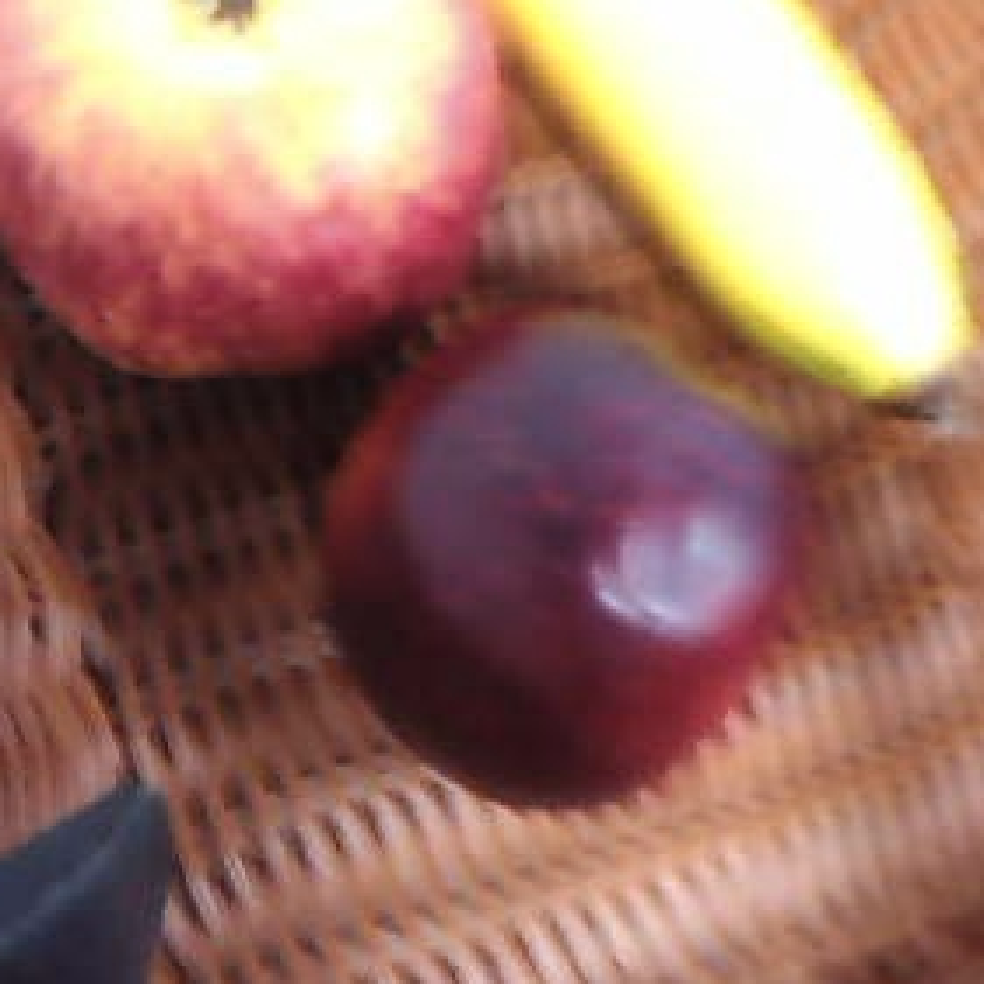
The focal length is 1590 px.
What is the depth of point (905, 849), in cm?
24.0
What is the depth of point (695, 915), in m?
0.233
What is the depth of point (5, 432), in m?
0.230
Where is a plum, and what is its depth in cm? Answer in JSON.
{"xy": [562, 551], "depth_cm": 18.4}
